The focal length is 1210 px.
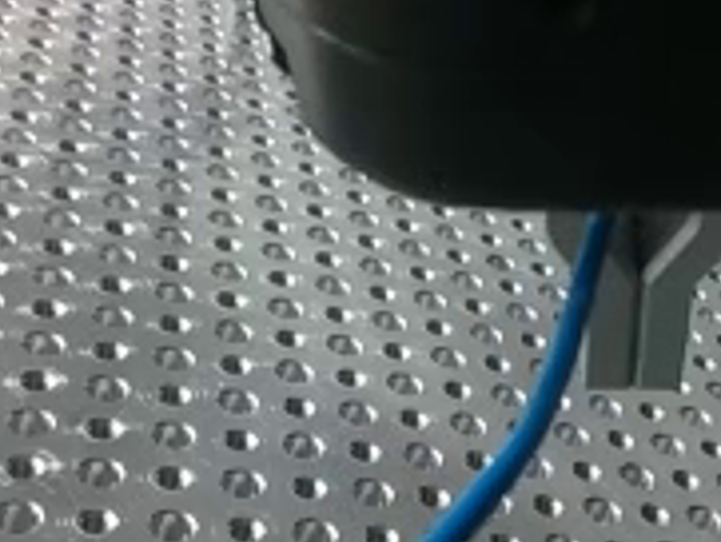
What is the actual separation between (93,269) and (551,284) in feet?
0.449

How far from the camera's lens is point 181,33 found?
47.0cm

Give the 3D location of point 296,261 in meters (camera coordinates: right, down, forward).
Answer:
(-0.018, -0.003, 0.348)

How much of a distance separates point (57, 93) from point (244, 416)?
0.529 ft

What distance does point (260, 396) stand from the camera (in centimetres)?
29.0

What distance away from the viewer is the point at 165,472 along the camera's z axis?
0.862ft

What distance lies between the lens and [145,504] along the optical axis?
0.251 m

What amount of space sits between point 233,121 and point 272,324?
118 mm

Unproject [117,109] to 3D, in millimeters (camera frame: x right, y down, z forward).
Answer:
(-76, -51, 402)

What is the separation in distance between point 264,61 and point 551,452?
0.226 meters

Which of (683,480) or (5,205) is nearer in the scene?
(683,480)

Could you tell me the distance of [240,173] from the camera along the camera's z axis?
1.261ft

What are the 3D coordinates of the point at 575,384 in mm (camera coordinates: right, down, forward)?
(58, 31, 326)

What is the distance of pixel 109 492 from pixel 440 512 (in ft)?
0.228

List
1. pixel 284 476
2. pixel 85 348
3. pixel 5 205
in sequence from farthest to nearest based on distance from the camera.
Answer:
pixel 5 205 → pixel 85 348 → pixel 284 476

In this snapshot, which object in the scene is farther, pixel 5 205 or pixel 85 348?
pixel 5 205

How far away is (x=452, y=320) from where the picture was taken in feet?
1.115

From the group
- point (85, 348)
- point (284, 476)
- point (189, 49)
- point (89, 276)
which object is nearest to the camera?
point (284, 476)

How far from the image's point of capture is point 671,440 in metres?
0.316

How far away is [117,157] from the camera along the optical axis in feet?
1.235

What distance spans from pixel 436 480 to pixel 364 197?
13.8cm

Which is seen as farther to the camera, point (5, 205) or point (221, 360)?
point (5, 205)

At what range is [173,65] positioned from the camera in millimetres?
442
